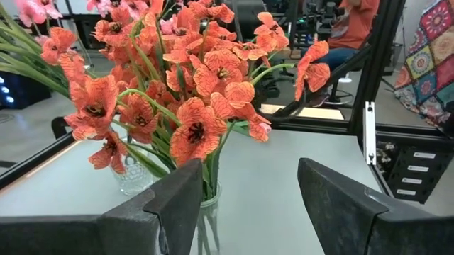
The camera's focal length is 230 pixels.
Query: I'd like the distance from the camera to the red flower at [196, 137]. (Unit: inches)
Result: Approximately 5.0 inches.
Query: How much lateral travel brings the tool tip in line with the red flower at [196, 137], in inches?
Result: Left: 1.1 inches.
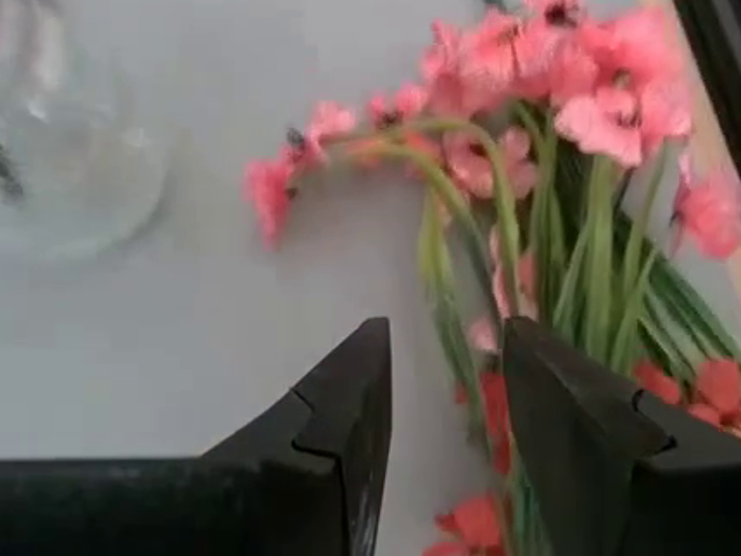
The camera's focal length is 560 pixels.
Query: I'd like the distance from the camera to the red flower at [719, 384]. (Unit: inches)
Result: Approximately 6.7 inches.
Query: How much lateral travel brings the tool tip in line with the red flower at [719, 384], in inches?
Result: Right: 3.6 inches.
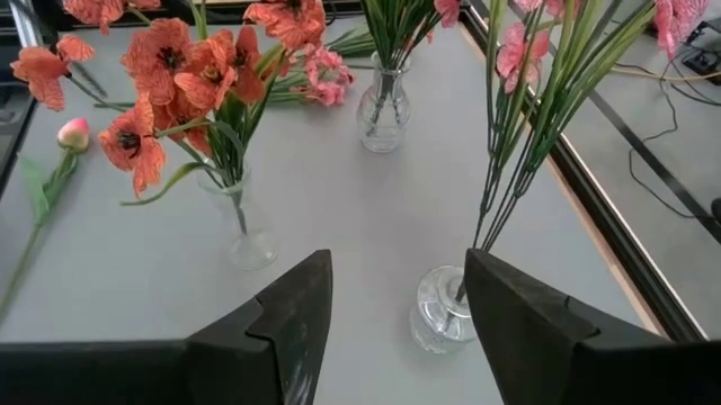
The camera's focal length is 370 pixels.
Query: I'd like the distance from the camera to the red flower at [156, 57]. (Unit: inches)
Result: Approximately 7.8 inches.
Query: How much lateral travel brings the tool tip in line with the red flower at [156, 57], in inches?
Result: Left: 4.9 inches.
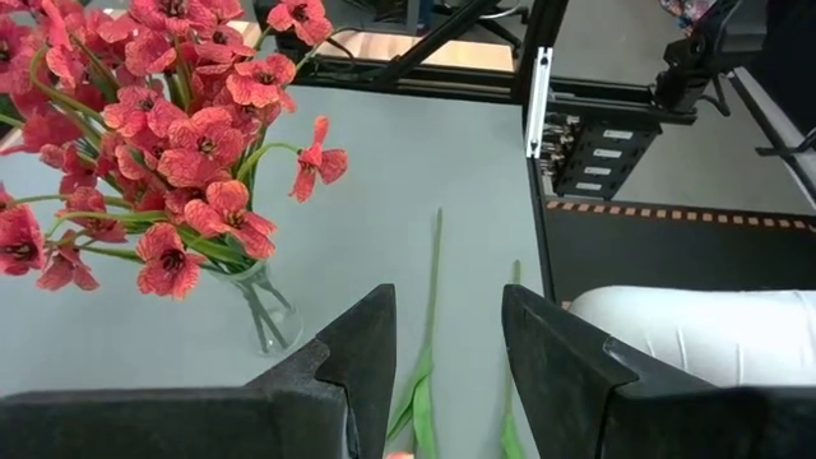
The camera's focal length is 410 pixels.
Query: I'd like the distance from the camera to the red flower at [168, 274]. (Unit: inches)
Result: Approximately 7.0 inches.
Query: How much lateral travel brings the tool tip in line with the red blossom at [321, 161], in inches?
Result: Left: 1.9 inches.
